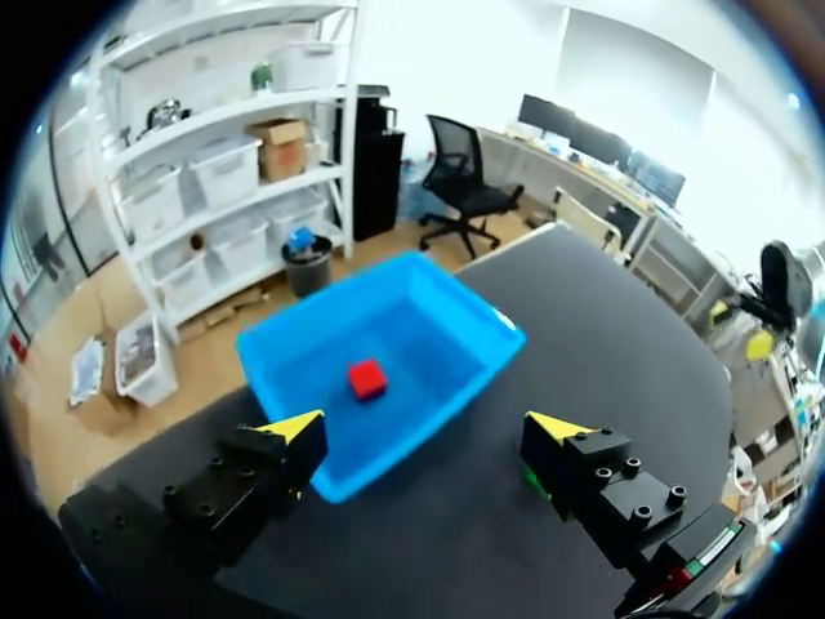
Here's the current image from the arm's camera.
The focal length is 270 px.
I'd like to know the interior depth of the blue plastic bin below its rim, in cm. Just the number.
7.0
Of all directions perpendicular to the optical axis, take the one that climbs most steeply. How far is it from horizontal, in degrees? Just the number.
44
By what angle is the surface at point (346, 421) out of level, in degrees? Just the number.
2
